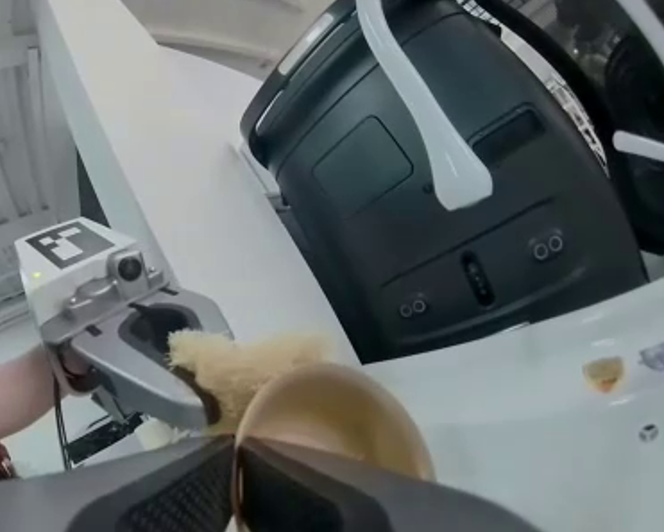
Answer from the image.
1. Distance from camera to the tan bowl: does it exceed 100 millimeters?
Yes
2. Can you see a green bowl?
No
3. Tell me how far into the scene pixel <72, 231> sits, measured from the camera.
Approx. 145 millimeters
